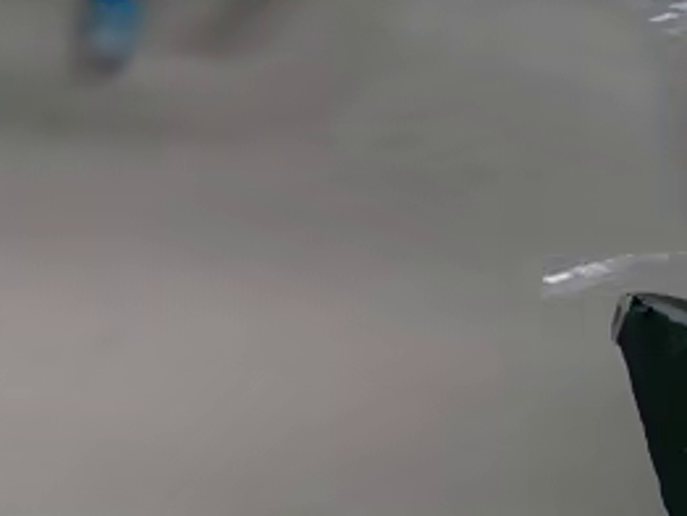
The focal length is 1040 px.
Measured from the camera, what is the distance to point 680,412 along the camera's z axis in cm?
9.4

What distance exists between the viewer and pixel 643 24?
273 millimetres

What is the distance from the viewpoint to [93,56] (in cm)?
24.1

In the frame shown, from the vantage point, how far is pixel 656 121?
249 millimetres

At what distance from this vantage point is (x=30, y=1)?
9.96 inches
